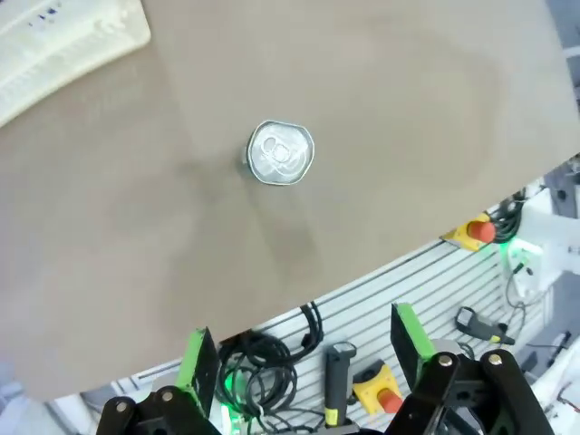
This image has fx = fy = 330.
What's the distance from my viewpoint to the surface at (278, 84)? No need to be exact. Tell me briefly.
From the viewpoint of this photo, the surface at (278, 84) is 14 inches away.
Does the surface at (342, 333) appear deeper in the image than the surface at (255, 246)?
yes
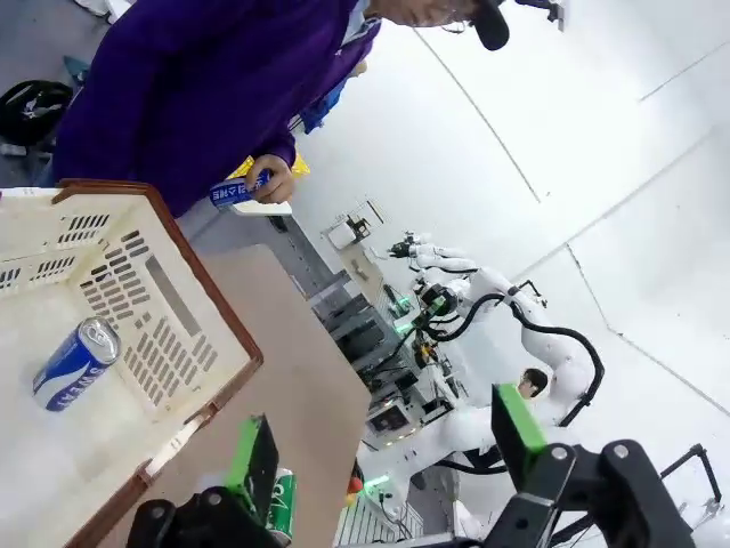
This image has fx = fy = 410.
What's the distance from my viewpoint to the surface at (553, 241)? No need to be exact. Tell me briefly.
From the viewpoint of this photo, the surface at (553, 241) is 145 inches away.
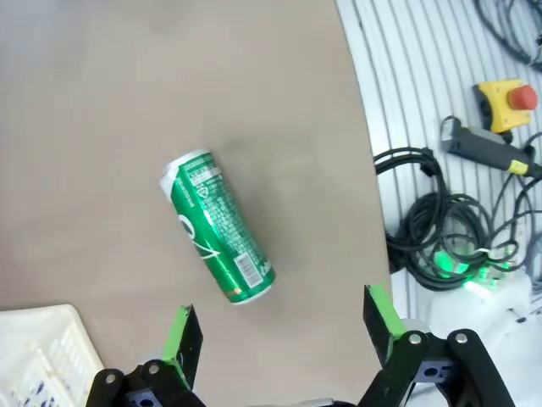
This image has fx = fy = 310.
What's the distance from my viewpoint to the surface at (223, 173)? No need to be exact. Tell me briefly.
From the viewpoint of this photo, the surface at (223, 173) is 11 inches away.
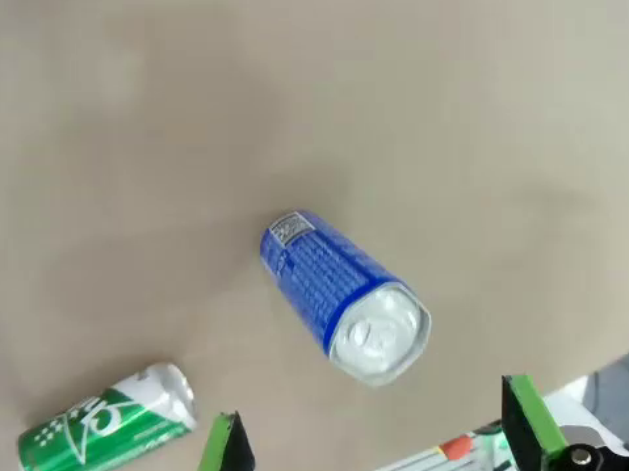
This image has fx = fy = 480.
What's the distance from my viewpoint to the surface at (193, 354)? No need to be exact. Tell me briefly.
From the viewpoint of this photo, the surface at (193, 354) is 13 inches away.
